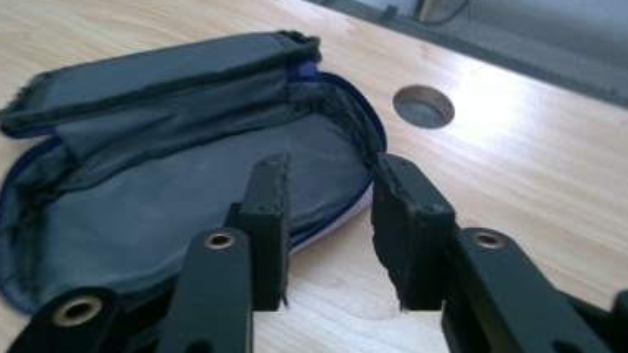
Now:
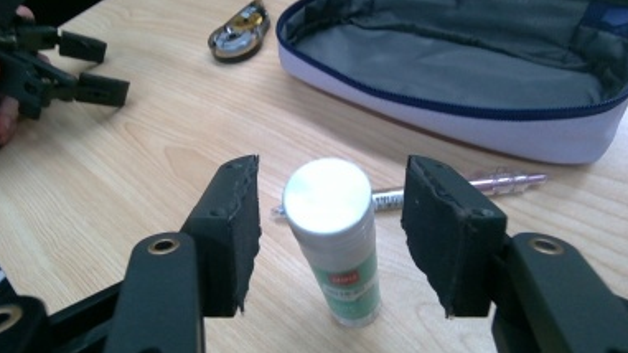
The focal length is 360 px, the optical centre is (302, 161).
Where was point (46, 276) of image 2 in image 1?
out of view
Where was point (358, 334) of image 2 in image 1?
out of view
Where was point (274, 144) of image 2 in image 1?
out of view
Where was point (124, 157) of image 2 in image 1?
out of view
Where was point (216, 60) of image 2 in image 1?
out of view
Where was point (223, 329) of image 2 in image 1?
out of view
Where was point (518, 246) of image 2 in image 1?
on the gripper
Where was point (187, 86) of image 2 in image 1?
out of view
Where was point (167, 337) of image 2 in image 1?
on the gripper
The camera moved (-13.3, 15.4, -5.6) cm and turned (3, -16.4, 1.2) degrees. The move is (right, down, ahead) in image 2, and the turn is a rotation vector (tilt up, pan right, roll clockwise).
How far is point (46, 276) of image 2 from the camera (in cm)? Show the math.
In image 1: out of view, so can't triangulate
Depth ~ 22.2 cm
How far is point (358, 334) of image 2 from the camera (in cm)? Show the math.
In image 1: out of view, so can't triangulate
Depth ~ 16.4 cm
